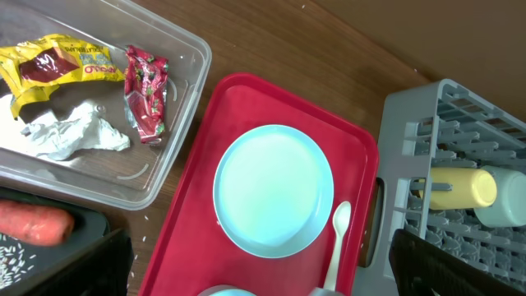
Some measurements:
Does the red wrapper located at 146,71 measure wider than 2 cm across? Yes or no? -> yes
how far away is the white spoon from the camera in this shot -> It's about 42.5 cm away.
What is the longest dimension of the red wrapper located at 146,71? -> 10.9 cm or so.
